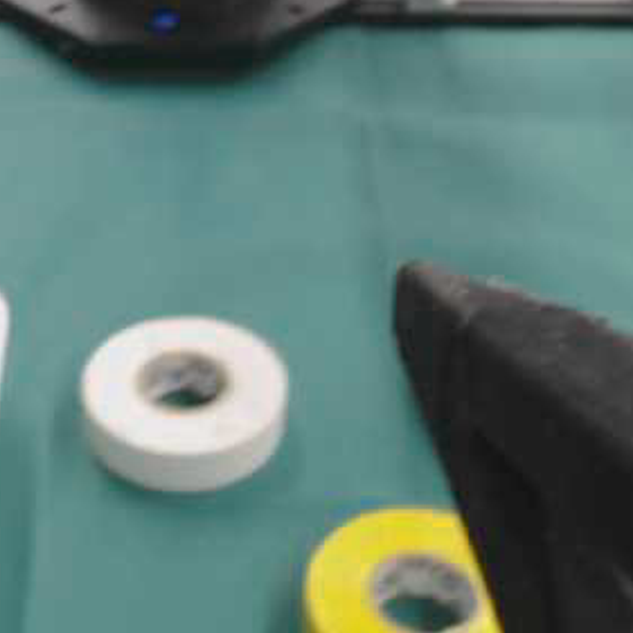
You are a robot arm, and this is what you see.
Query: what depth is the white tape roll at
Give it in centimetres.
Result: About 55.8 cm.
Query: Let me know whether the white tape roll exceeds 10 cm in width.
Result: Nope.
